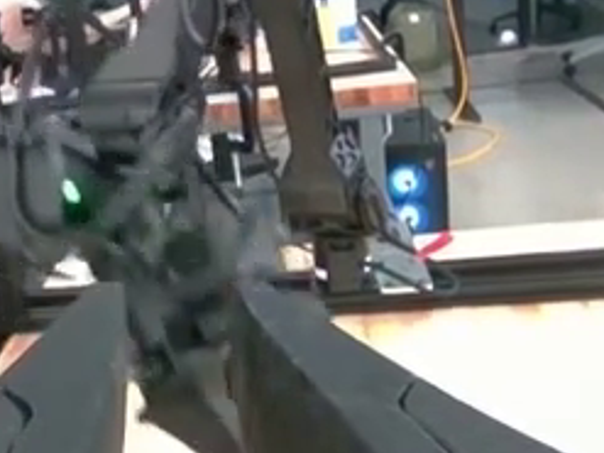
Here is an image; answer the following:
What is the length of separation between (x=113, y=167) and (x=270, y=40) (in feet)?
0.943

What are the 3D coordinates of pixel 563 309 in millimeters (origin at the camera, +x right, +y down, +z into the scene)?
(235, 76, 817)

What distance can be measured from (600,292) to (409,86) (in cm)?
94.5

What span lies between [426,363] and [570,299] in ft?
0.570

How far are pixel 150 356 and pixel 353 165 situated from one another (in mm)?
398

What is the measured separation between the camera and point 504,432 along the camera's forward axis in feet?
0.236

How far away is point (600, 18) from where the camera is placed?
428.7 cm

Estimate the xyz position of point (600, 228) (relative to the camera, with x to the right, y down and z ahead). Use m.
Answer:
(0.307, 0.000, 0.937)

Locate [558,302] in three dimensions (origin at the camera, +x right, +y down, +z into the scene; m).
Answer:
(0.233, 0.070, 0.826)

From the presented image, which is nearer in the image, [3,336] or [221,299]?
[221,299]

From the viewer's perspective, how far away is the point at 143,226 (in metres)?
0.430

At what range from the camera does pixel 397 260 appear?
84.0cm

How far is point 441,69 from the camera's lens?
402.6 centimetres

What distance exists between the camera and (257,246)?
0.428 m

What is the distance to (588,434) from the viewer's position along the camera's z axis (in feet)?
2.111

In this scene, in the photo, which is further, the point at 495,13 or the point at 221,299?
the point at 495,13

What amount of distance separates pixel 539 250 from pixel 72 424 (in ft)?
2.882

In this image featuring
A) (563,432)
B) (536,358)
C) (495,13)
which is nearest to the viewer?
(563,432)

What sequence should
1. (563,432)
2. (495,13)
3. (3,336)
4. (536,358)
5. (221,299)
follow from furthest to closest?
1. (495,13)
2. (3,336)
3. (536,358)
4. (563,432)
5. (221,299)

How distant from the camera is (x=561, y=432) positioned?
25.47 inches

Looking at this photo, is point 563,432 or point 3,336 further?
point 3,336

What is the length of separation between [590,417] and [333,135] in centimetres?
30.1

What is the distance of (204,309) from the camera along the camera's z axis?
428mm
